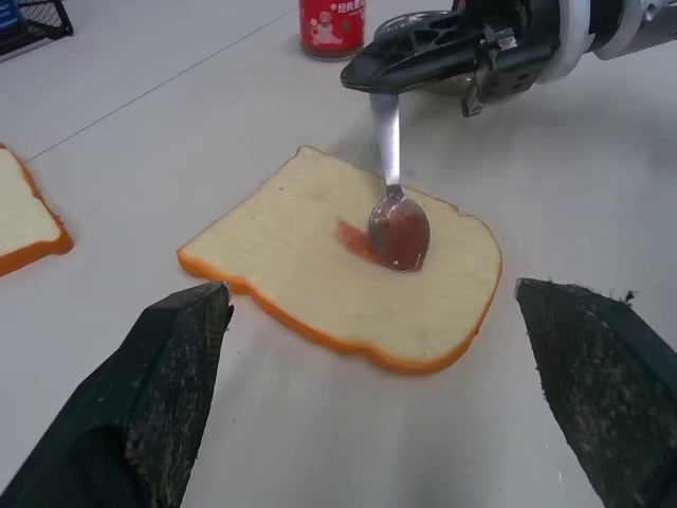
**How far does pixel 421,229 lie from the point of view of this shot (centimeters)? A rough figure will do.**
about 19 cm

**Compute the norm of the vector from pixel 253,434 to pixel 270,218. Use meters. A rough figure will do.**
about 0.11 m

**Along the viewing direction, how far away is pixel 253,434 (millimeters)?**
about 158 mm

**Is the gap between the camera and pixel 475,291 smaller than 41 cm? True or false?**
true

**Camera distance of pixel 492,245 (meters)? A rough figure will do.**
about 0.20 m

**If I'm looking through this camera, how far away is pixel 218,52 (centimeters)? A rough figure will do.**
about 39 cm

